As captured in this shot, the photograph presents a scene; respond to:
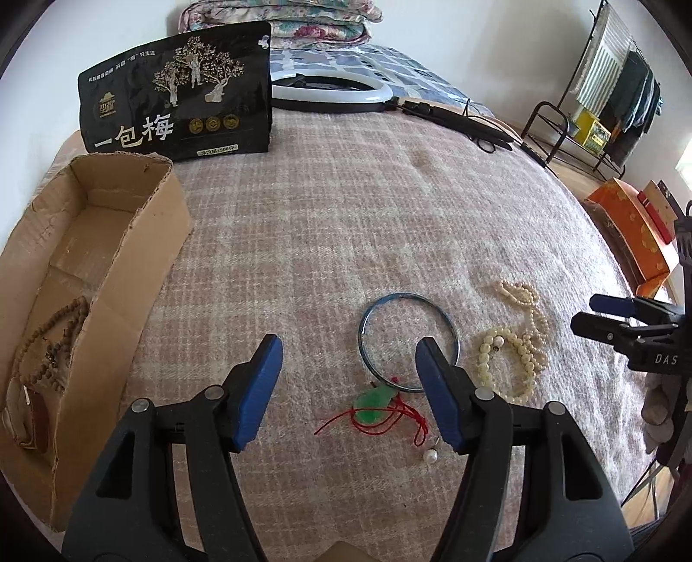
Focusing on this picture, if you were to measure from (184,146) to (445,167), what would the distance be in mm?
306

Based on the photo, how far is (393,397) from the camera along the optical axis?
0.14 m

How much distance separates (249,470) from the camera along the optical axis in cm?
10.9

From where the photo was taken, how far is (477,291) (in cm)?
19.8

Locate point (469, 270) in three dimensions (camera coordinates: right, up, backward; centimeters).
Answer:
(10.3, 0.2, -20.8)

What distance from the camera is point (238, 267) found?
0.18m

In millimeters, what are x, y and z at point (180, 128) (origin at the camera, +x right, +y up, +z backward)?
(-173, 150, -207)

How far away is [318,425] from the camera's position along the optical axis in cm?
13.0

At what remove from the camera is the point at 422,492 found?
11.1cm

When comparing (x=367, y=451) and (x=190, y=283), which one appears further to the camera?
(x=190, y=283)

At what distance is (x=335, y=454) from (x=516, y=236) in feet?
0.88

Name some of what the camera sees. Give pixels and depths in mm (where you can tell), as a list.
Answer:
- blue bangle [409, 342]
- blanket [346, 225]: 214 mm

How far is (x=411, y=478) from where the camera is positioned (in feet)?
0.38

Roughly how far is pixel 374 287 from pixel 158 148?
267mm

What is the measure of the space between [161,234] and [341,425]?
16.0cm

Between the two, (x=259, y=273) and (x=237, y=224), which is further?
(x=237, y=224)

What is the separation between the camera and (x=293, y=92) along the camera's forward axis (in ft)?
1.03

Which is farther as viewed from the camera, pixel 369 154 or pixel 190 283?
pixel 369 154
